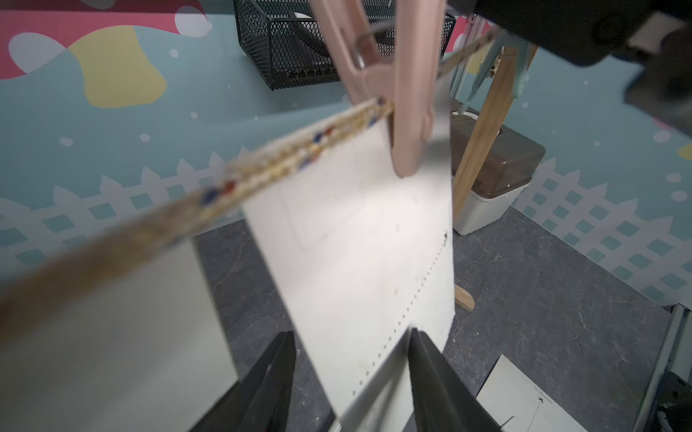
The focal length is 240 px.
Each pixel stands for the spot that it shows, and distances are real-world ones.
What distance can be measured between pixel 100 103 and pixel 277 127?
0.956 ft

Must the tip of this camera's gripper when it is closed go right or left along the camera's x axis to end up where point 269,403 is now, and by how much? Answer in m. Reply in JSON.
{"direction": "left", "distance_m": 0.023}

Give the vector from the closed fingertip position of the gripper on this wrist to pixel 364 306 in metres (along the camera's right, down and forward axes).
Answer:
(0.005, -0.022, -0.019)

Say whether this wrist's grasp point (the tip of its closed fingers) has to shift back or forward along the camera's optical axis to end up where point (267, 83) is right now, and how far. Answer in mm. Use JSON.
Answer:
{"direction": "forward", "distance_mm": 249}

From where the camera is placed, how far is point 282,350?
8.2 cm

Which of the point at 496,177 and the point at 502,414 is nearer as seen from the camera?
the point at 502,414

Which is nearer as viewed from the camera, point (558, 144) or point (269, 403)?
point (269, 403)

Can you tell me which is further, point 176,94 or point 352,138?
point 176,94

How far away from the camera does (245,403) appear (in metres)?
0.06

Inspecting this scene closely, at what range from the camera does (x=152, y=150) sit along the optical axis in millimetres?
444

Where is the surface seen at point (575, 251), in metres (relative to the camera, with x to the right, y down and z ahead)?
(0.592, 0.102, 0.632)

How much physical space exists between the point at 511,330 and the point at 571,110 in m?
0.53

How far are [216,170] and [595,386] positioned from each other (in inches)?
31.88

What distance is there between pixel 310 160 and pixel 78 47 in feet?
1.63

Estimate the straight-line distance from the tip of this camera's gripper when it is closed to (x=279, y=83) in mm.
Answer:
339

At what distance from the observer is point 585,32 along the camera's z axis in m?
0.08

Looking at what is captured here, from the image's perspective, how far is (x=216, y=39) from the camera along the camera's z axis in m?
0.41

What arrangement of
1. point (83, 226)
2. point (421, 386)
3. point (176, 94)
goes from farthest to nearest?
point (83, 226), point (176, 94), point (421, 386)

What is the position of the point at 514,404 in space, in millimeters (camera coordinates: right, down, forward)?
(259, 288, 380)

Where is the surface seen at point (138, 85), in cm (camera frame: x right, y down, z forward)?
(-33.7, -18.5, 38.5)

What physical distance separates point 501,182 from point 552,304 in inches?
10.42

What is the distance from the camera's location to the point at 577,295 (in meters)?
0.54

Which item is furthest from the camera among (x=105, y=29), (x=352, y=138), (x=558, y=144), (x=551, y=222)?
(x=551, y=222)

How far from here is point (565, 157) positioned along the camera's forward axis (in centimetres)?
63.8

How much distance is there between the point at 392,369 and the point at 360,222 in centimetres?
6.7

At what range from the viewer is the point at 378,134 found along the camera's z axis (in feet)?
0.22

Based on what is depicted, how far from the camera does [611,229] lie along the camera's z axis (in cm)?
60.5
